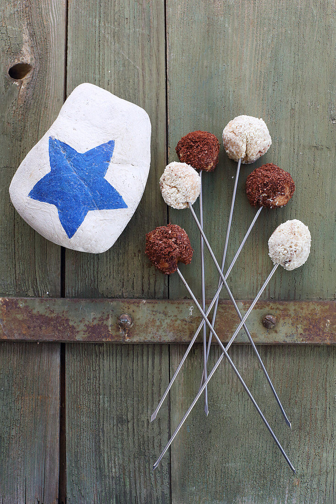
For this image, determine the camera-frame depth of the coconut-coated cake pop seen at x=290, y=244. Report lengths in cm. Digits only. 35.3
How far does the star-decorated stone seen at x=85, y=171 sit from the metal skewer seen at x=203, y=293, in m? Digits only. 0.134
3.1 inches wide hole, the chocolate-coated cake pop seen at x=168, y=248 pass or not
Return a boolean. true
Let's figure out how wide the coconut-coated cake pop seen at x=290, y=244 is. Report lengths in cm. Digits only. 3.4
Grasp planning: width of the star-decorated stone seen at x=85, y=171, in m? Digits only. 0.124
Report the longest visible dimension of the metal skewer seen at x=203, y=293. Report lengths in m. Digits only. 0.197
